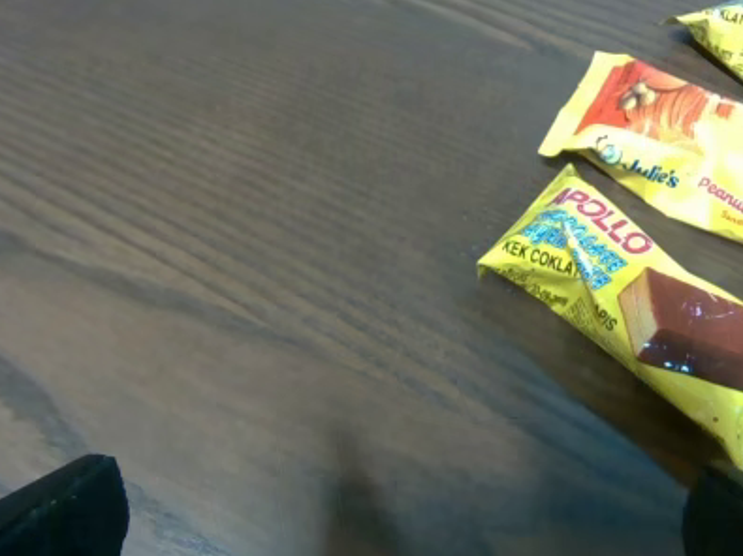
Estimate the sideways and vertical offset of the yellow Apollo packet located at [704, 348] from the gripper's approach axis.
The gripper should go 92 millimetres to the right and 28 millimetres down.
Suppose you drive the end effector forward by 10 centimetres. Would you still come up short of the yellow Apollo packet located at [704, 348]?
No.
